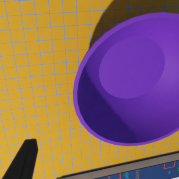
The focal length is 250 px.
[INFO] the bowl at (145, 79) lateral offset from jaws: 3.9 centimetres to the right
